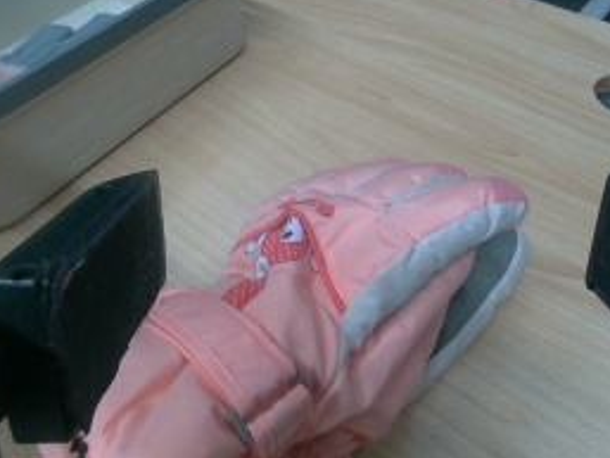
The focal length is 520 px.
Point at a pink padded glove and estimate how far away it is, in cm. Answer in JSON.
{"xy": [281, 359], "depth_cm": 15.6}
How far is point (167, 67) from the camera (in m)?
0.354
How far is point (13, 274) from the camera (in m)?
0.061
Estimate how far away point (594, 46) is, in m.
0.409
